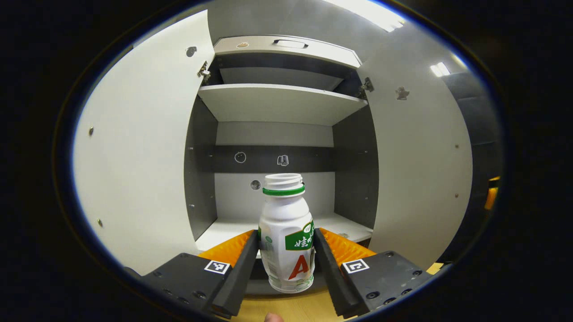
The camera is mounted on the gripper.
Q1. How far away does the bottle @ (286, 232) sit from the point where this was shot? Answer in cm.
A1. 11.3 cm

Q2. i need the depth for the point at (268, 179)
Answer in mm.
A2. 130 mm

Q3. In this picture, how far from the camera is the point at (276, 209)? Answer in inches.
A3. 4.8 in

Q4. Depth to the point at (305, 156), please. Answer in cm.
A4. 59.5 cm

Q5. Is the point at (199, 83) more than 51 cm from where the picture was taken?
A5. no

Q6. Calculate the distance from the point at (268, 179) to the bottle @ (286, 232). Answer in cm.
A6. 5.8 cm

